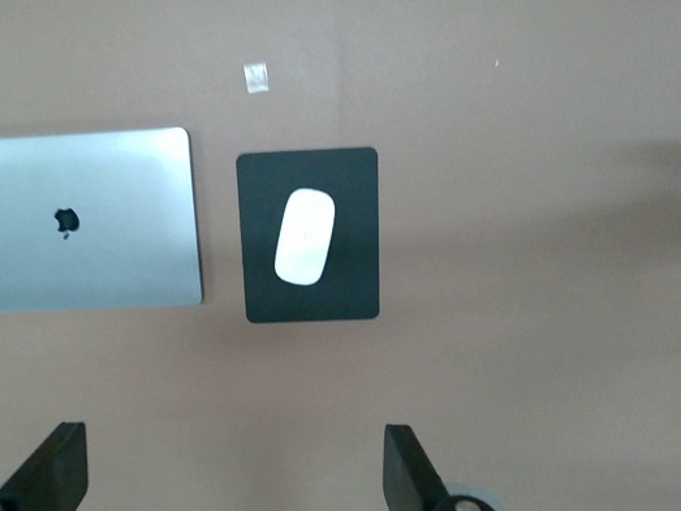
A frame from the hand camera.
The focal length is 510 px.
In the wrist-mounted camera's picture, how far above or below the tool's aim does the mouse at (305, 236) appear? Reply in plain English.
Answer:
About 0.034 m up.
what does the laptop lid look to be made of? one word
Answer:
Metal
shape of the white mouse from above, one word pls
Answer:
Oval
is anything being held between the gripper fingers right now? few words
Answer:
No, nothing held
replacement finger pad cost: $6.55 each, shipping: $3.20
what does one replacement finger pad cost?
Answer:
One replacement finger pad costs $6.55.
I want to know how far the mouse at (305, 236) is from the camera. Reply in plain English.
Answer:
I'd say 0.599 m.
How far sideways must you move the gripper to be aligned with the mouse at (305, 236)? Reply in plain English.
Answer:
From here, 0.053 m right.
